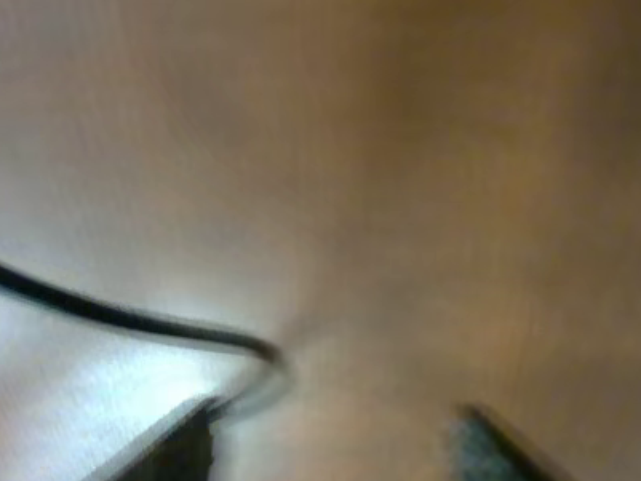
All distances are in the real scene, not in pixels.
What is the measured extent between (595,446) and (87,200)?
6.46 inches

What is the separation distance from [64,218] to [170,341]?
0.147 ft

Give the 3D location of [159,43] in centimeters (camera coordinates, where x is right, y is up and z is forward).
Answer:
(-3.5, 4.3, 11.6)

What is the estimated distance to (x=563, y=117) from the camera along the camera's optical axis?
112mm

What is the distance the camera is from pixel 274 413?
0.164m

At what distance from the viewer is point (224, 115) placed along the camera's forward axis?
0.122m

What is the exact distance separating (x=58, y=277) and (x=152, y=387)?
44 millimetres

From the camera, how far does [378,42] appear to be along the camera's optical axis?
11.0 cm

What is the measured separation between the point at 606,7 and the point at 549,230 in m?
0.050

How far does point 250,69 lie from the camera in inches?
4.57

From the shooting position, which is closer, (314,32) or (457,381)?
(314,32)

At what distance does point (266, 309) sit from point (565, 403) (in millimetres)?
92

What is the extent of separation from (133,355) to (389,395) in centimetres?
7.8

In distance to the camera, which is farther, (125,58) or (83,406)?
(83,406)

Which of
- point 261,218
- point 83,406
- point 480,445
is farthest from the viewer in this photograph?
point 83,406

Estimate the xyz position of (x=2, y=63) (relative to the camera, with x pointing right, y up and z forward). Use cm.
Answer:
(-7.3, 4.1, 12.3)

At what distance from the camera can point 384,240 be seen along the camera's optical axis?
13.2cm

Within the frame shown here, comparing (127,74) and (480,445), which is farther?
(127,74)

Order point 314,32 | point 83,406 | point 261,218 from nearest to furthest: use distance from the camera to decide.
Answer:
1. point 314,32
2. point 261,218
3. point 83,406

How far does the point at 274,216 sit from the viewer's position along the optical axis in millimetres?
132

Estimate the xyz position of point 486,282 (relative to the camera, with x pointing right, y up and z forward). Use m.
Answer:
(0.043, -0.011, 0.133)

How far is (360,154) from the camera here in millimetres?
122

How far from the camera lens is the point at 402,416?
0.158m
